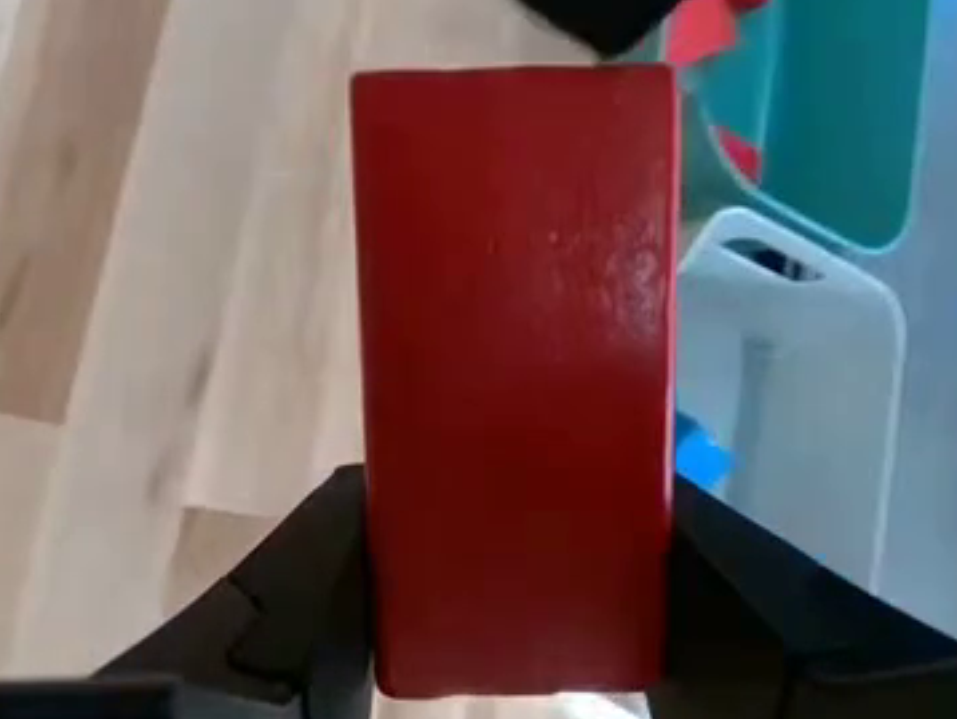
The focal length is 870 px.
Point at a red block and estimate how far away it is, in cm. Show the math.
Position in the image: (514, 161)
Opposite edges: (513, 71), (535, 690)
Apparent size = sqrt((535 - 513)^2 + (690 - 71)^2) = 619 px
True size: about 5.9 cm
Distance = focal length * true size / apparent size = 870 * 5.9 / 619 = 8.3 cm
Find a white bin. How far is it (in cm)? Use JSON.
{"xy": [787, 340], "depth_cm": 43.0}
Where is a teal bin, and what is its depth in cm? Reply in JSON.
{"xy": [811, 92], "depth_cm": 45.5}
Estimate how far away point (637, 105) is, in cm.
7.7
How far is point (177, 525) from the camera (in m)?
0.296
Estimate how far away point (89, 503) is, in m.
0.281
